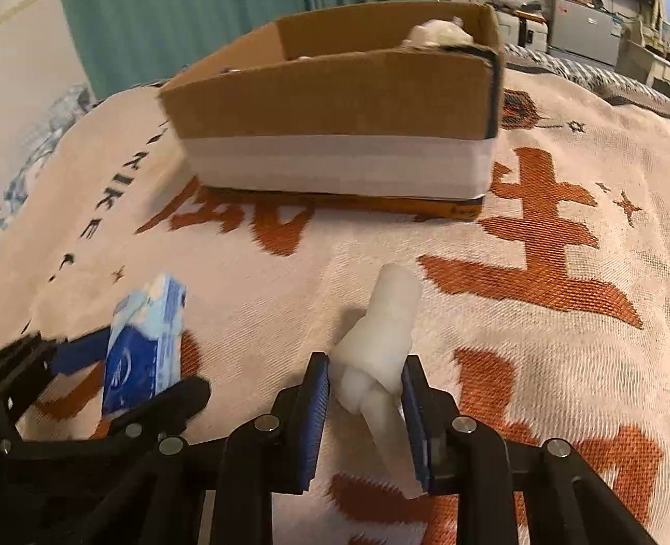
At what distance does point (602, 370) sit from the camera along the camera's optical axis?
0.105 metres

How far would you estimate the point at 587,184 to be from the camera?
0.185 m

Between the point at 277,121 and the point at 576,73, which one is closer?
the point at 277,121

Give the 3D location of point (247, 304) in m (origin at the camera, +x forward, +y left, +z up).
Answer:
(0.180, 0.051, -0.018)

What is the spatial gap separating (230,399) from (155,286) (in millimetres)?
68

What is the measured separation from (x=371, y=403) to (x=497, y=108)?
14.0 centimetres

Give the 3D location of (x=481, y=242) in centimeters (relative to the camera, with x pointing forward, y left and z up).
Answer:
(17.5, -8.6, 1.8)

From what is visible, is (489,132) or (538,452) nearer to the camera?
(538,452)

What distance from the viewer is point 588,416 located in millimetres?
93

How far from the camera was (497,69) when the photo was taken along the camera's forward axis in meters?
0.106

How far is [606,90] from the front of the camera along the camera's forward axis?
264 millimetres

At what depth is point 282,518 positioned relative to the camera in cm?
10.3

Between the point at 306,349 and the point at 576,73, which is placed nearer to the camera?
the point at 306,349

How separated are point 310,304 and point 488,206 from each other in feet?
0.430

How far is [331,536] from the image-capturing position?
0.308ft

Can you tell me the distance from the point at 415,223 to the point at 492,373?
0.105 metres

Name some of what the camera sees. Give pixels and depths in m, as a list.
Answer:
- blanket [599,347]: 0.114 m
- open cardboard box [345,108]: 0.144 m

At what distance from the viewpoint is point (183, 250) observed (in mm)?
229
